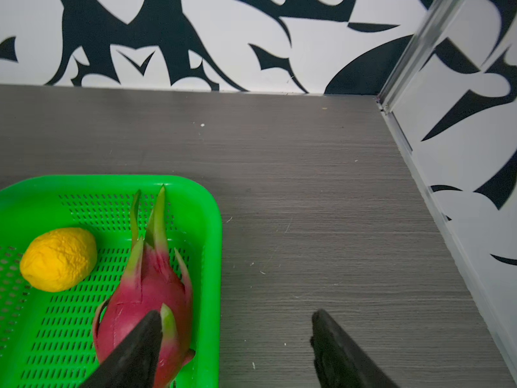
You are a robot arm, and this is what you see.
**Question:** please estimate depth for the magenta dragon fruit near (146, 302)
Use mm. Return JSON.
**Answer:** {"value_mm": 193}

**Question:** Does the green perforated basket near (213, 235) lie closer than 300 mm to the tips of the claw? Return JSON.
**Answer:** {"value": true}

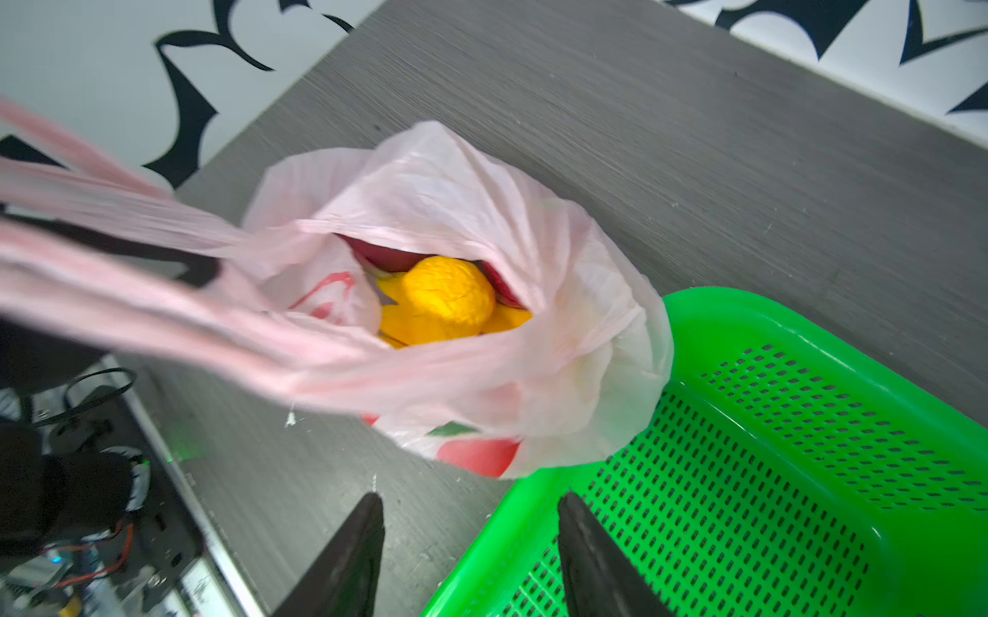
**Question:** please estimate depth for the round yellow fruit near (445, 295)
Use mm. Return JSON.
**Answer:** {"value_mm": 239}

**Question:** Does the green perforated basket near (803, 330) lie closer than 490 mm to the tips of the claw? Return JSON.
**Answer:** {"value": true}

